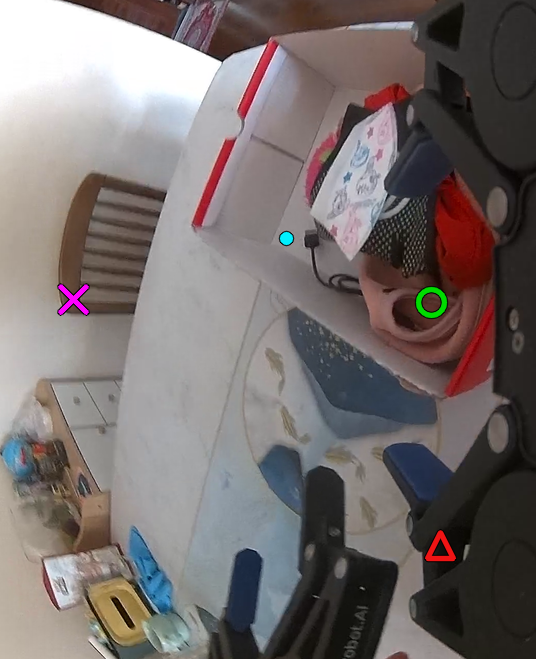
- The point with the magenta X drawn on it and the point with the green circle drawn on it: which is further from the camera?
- The point with the magenta X drawn on it
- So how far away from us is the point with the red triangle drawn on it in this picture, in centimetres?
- 7.5 cm
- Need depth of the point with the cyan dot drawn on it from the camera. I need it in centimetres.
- 36.5 cm
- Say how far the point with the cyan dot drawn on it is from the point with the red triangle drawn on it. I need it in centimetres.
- 32.4 cm
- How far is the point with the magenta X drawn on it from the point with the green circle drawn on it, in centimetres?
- 98.8 cm
